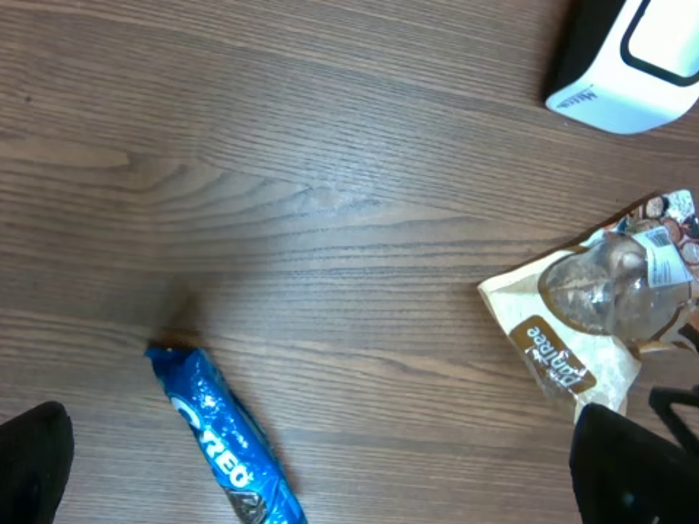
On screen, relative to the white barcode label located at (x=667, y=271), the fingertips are lower.
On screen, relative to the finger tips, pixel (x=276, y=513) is lower.
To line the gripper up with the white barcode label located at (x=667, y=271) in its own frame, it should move 31 cm right and 12 cm down.
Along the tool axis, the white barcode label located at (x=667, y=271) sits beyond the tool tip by 30 cm.
